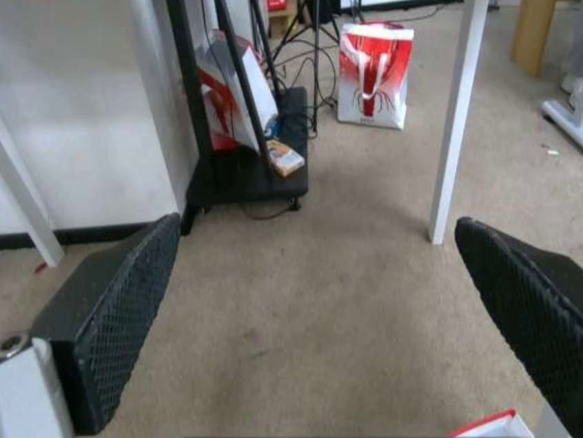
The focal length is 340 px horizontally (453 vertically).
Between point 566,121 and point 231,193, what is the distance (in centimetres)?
127.2

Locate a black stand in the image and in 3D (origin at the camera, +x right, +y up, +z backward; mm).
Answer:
(244, 167), at (-164, 134, -1177)

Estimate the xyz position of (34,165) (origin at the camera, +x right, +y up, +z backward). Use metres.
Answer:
(-0.769, 0.119, -0.975)

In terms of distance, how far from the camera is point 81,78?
2.788ft

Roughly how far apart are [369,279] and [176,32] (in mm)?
737

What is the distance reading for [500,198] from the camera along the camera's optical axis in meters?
1.071

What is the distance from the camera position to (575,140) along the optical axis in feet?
4.064

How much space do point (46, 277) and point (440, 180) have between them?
119.1 cm

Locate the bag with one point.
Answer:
[491, 425]

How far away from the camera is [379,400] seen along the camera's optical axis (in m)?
0.701

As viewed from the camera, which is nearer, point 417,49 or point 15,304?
point 15,304

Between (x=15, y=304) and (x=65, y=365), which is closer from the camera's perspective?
(x=65, y=365)

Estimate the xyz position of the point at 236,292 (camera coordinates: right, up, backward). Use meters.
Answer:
(-0.153, -0.152, -0.923)

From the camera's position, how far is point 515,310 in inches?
3.64

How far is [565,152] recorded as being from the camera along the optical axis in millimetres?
1194

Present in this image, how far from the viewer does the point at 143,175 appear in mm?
990

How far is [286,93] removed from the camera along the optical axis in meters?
1.535

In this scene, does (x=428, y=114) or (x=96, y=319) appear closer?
(x=96, y=319)

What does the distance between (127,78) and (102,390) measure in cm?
92.0
